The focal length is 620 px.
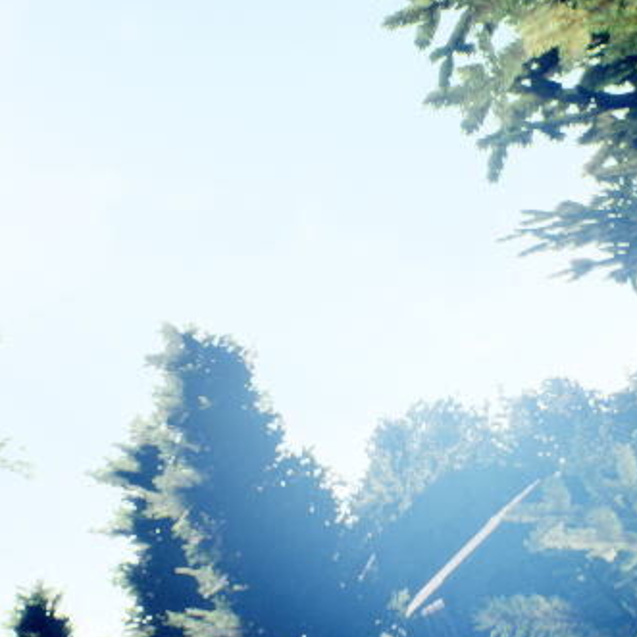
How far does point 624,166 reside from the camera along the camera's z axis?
120 inches

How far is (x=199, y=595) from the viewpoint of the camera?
41872 mm

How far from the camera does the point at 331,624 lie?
57.2ft

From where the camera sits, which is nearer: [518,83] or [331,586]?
[518,83]

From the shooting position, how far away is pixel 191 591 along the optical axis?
41.0 metres

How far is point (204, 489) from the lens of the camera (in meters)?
19.2

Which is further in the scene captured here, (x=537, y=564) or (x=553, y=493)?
(x=537, y=564)

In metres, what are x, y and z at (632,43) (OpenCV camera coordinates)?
(1.38, -1.20, 2.59)

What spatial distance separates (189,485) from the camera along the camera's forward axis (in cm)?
2011

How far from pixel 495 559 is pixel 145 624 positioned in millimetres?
30541

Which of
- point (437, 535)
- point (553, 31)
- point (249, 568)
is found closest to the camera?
point (553, 31)

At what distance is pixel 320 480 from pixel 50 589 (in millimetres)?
37373

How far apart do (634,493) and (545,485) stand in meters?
1.32

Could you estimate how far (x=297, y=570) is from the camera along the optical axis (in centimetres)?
1711

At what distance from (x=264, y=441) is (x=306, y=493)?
83.4 inches

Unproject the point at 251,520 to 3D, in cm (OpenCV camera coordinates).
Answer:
(-183, 595, 1812)

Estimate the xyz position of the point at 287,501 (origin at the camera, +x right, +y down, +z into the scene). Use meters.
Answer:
(-0.78, 5.42, 18.09)

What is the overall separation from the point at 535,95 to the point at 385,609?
17.0m

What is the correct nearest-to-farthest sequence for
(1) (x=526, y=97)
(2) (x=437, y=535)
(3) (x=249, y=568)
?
(1) (x=526, y=97), (3) (x=249, y=568), (2) (x=437, y=535)

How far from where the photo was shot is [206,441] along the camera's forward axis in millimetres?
19922

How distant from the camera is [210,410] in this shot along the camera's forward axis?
63.8ft

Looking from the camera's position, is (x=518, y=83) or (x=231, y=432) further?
(x=231, y=432)

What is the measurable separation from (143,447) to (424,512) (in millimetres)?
24020
